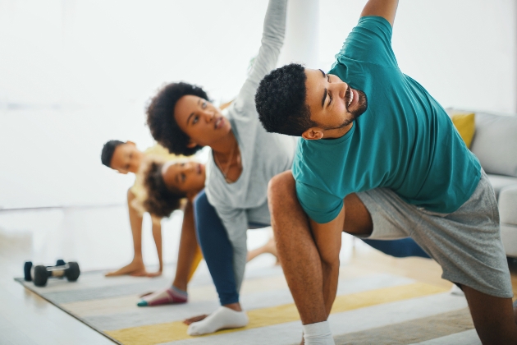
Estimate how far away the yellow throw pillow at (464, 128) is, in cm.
307.0
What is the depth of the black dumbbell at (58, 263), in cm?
261.5
